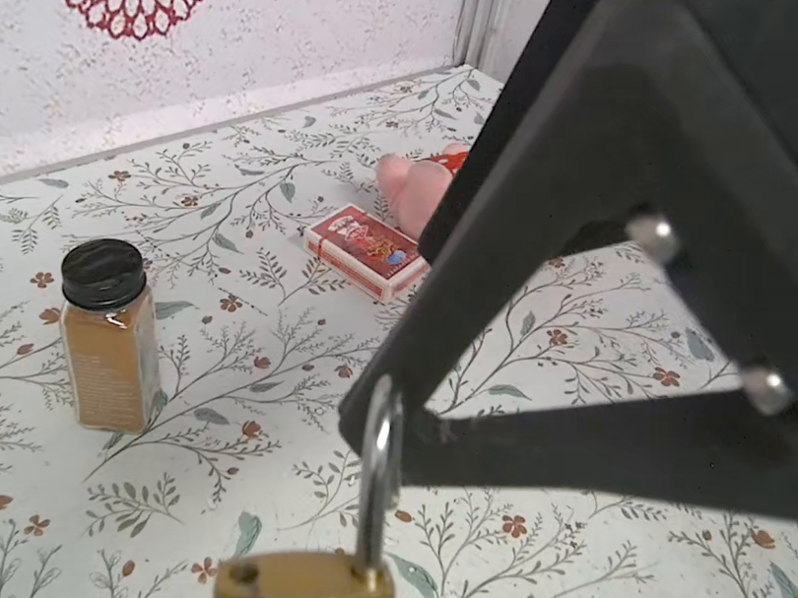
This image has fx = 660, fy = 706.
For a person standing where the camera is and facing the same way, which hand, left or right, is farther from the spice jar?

right

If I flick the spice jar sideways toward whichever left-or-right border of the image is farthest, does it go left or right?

right

